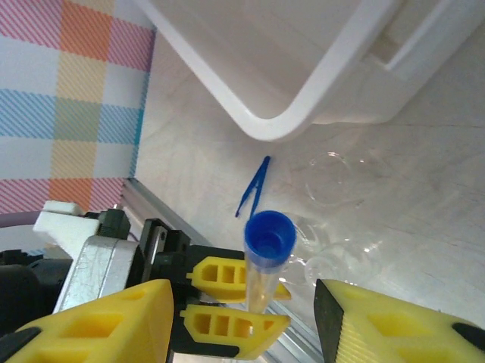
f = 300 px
what's the in-plane offset to the small blue cap at (269, 237) from the tool tip's line
Answer:
Right by 0.8 centimeters and up by 1.6 centimeters.
Along the gripper's forward direction, how far do the fingertips have left to the small blue cap at (269, 237)?
Answer:
0.9 centimeters.
